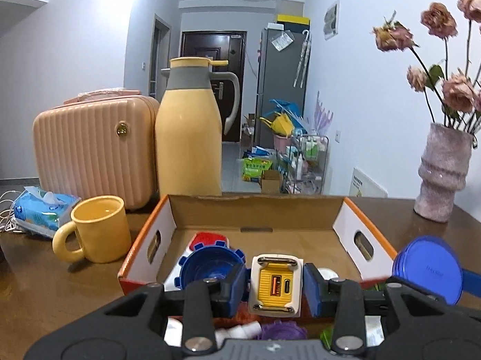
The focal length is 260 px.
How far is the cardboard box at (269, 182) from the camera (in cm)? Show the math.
Physical size ≈ 18.6 cm
Endpoints: (259, 182), (282, 182)
Size in the image = 282 - 259 = 23 px
Depth = focal length · physical size / size in the image = 260 · 18.6 / 23 = 210.3 cm
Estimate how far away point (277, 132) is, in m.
2.68
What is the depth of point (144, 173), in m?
0.45
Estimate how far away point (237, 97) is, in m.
0.47
